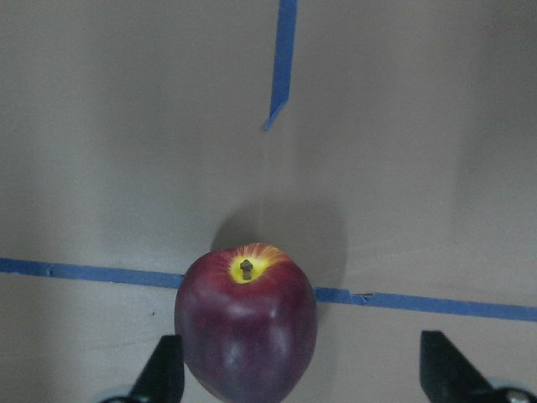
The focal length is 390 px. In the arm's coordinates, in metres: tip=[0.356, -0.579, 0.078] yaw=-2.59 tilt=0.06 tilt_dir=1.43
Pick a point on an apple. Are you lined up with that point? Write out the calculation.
Apple: at (247, 306)
Spot straight below the gripper: (297, 313)
Error right in the image ≈ -0.023 m
Error up in the image ≈ 0.005 m
Image right, in the arm's axes = (cos(yaw), sin(yaw)) = (cos(-2.59), sin(-2.59)) = (-0.852, -0.524)
Image up, in the arm's axes = (-sin(yaw), cos(yaw)) = (0.524, -0.852)
Move = error right × image right + error up × image up = -0.023 × (-0.852, -0.524) + 0.005 × (0.524, -0.852) = (0.022, 0.008) m
New position = tip + move = (0.356, -0.579) + (0.022, 0.008) = (0.378, -0.571) m
Length of the move = √(0.022² + 0.008²) = 0.023 m
Lined up (within 0.02 m)? 0.023 ≥ 0.02, so no
